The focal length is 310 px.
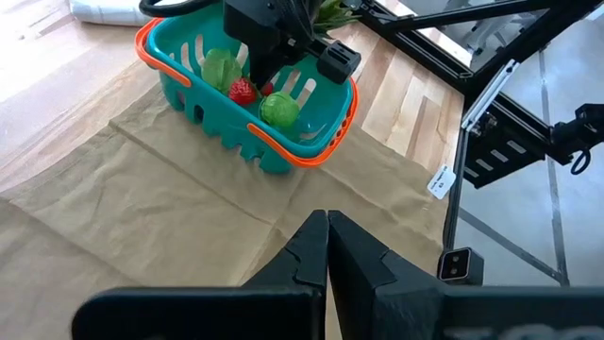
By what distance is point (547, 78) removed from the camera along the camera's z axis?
2.983 meters

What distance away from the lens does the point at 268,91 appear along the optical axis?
437mm

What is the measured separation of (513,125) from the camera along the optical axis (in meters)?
0.666

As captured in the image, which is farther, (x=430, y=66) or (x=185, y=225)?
(x=430, y=66)

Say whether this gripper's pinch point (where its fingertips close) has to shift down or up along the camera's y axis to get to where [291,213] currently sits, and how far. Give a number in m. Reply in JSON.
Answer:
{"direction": "down", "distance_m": 0.031}

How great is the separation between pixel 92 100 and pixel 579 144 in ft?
2.895

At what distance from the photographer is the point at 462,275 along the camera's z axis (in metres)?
0.377

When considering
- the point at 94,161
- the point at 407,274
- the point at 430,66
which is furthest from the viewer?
the point at 430,66

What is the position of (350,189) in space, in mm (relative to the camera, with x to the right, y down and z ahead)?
(65, 23, 425)

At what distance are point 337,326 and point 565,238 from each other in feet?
7.916

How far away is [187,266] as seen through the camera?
303mm

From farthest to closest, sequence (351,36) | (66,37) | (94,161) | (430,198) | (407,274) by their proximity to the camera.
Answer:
(351,36) > (430,198) > (66,37) > (94,161) > (407,274)

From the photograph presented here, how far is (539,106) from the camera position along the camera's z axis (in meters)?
2.657

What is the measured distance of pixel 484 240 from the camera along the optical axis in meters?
1.721

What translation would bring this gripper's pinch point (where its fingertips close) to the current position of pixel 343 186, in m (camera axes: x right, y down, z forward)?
(0.045, 0.000, 0.314)

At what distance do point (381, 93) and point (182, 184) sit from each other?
382 millimetres

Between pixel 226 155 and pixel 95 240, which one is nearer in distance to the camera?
pixel 95 240

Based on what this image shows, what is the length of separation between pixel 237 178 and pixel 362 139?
0.701 ft

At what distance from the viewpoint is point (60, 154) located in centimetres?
30.5

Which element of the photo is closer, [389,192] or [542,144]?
[389,192]

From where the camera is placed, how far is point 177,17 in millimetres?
334

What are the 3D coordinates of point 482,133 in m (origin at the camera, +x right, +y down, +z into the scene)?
(0.414, -0.091, 0.703)

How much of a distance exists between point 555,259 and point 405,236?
2.082 meters

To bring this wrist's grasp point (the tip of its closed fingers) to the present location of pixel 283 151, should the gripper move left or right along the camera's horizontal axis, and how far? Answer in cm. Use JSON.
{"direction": "left", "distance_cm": 3.0}

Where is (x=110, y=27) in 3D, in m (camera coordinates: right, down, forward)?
(-0.253, -0.190, 0.397)

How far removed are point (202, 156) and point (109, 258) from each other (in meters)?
0.143

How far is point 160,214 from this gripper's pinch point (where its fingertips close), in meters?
0.262
